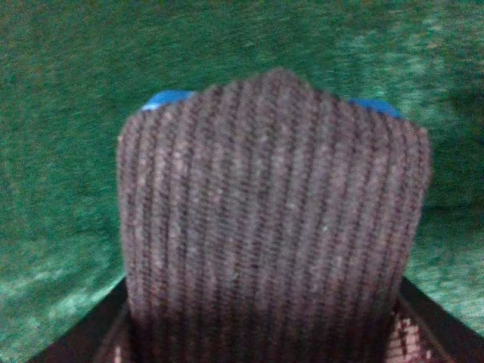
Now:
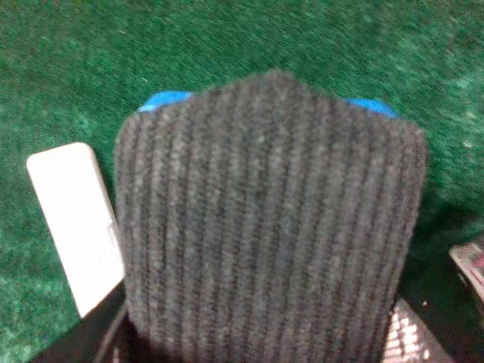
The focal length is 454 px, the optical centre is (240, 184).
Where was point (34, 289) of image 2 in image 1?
out of view
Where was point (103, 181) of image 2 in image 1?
out of view
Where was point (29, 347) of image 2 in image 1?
out of view
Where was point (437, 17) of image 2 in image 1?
[89, 93]
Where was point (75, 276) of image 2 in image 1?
out of view
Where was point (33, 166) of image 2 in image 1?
out of view
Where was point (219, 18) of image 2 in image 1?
out of view
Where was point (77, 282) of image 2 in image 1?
out of view
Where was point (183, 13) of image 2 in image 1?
out of view
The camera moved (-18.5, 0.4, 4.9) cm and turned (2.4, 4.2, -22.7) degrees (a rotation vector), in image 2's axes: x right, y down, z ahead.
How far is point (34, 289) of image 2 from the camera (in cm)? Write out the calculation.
Same point in image 1: out of view, so can't triangulate
Depth by eye ~ 29.6 cm
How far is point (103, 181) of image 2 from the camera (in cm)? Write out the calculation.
Same point in image 1: out of view, so can't triangulate
Depth by eye ~ 27.2 cm
